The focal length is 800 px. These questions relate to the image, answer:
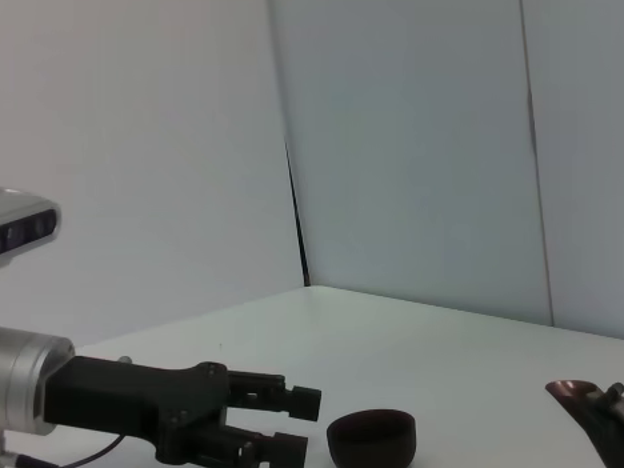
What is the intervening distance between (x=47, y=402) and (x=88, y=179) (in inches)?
17.41

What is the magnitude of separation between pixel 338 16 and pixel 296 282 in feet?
1.089

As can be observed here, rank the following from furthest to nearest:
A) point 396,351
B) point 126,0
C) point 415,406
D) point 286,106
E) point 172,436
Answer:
1. point 286,106
2. point 126,0
3. point 396,351
4. point 415,406
5. point 172,436

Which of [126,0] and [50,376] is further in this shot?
[126,0]

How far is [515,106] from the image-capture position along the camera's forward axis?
0.687m

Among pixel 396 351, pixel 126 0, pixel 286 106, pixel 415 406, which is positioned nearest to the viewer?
pixel 415 406

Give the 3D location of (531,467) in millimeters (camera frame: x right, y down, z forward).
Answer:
(123, 131, 448)

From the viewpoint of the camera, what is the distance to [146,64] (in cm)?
86.9

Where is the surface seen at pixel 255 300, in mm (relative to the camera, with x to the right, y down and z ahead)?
(-69, 81, 977)

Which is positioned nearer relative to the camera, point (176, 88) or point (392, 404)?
point (392, 404)

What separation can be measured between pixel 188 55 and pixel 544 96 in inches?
16.15

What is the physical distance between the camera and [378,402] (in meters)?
0.579

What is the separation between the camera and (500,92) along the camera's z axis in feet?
2.284

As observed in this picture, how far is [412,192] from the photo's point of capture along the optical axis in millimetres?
820

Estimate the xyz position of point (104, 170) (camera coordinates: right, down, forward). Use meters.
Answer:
(-0.215, -0.066, 0.852)

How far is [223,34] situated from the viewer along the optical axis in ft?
3.017

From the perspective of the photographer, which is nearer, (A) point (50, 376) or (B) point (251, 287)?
(A) point (50, 376)

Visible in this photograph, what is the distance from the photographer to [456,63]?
28.75 inches

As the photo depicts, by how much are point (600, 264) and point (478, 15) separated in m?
0.236

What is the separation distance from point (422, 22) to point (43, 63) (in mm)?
368

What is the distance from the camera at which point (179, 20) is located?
887mm

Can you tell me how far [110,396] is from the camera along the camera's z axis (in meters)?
0.429

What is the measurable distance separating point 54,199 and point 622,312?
1.796 ft
